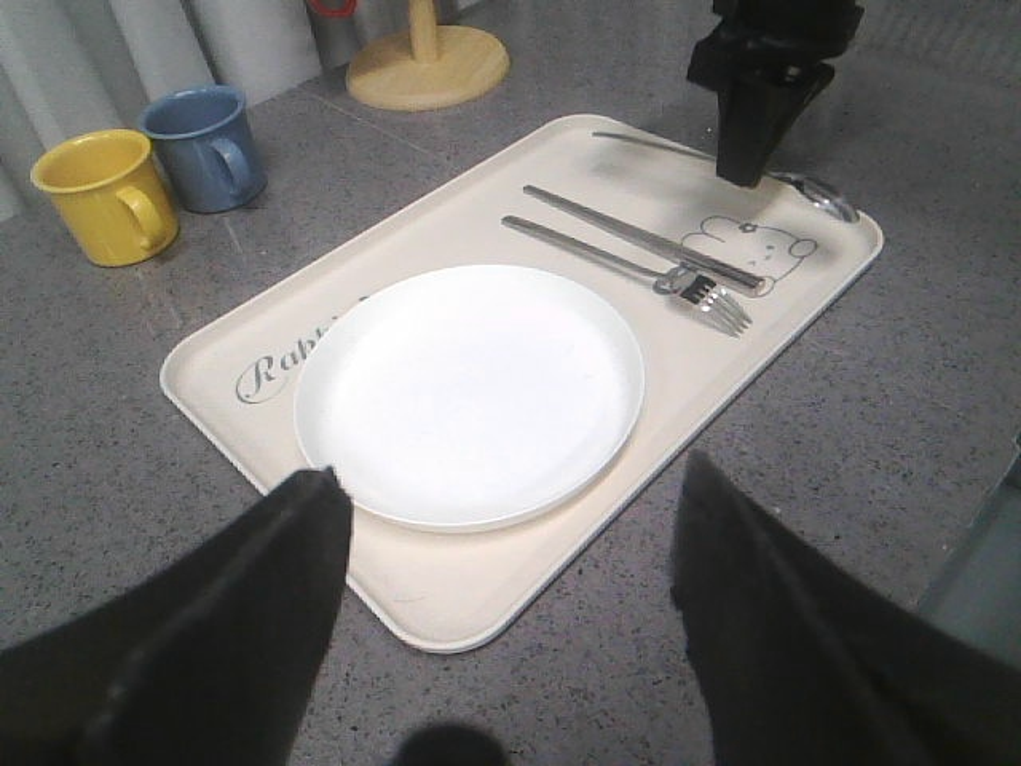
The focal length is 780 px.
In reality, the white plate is 18.4cm wide.
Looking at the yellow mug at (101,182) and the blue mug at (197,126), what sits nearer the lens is the yellow mug.
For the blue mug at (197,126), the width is 6.3cm.
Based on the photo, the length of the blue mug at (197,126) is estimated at 9.1cm.
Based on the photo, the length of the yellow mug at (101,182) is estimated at 9.3cm.
